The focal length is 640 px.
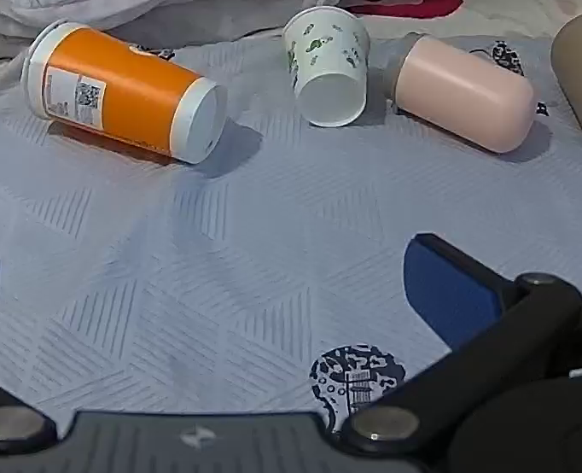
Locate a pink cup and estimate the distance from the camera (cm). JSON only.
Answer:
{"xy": [462, 93], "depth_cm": 45.4}

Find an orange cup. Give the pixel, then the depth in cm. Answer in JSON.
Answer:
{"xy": [121, 100], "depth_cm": 41.4}

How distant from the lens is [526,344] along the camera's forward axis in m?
0.085

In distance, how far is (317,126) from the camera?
0.490 meters

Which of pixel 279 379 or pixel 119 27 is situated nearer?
pixel 279 379

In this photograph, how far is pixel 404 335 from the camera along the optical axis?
35.8 centimetres

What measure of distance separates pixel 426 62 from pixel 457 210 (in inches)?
4.67

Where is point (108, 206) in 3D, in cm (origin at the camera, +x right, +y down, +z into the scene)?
(-12.2, -1.9, 41.8)

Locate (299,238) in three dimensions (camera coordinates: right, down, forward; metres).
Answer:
(0.005, 0.001, 0.407)

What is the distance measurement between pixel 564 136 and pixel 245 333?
314 millimetres

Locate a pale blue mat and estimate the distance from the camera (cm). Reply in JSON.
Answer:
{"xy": [229, 246], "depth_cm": 40.0}

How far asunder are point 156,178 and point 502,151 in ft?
0.841

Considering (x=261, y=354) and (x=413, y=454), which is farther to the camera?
(x=261, y=354)

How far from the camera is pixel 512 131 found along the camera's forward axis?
1.468 feet

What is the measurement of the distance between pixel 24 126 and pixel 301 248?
0.244m

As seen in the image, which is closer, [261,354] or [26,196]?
[261,354]

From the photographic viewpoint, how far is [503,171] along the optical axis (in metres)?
0.459

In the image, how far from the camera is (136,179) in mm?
436

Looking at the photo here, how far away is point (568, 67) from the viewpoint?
0.489m

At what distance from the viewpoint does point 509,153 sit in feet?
1.558
